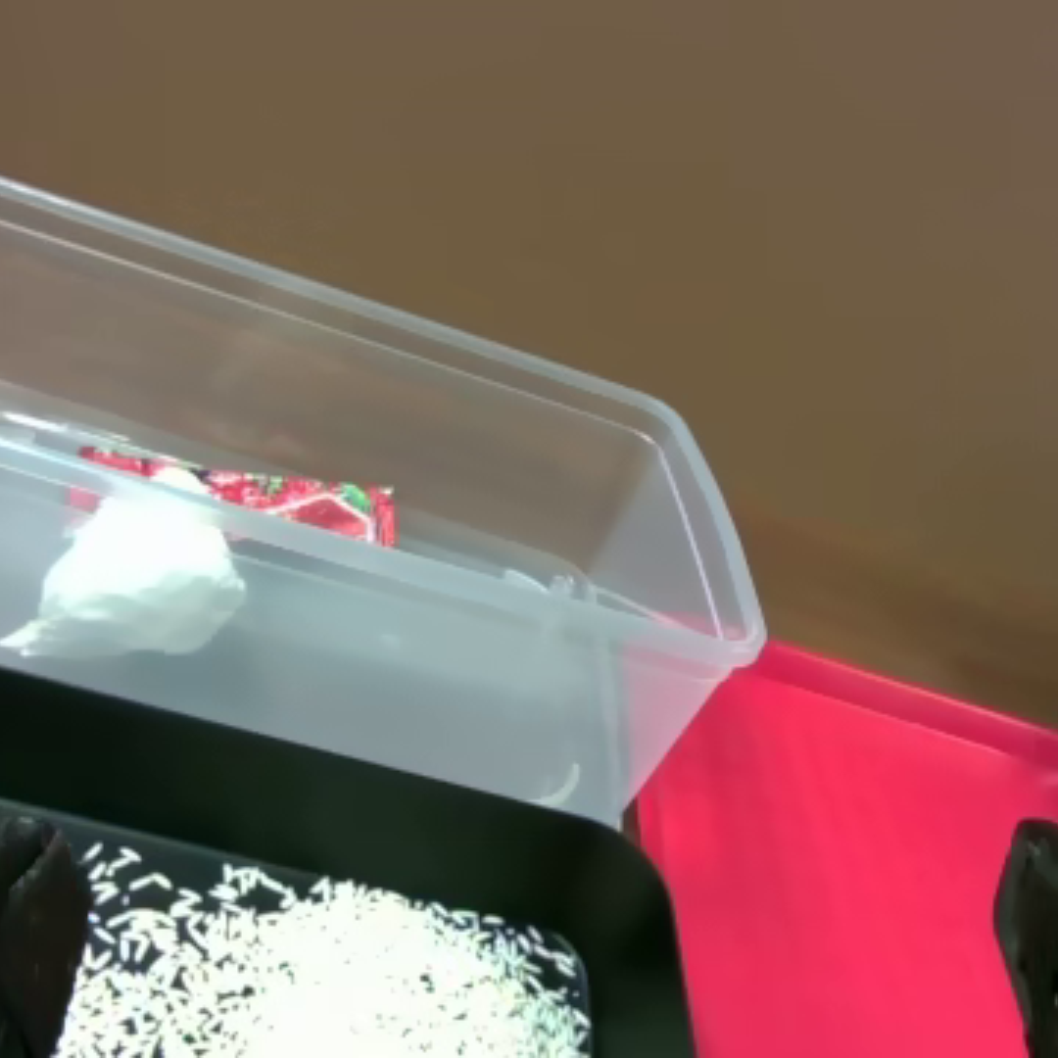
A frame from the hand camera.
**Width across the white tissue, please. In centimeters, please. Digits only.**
5.3

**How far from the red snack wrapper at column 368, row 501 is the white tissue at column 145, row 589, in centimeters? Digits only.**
17.6

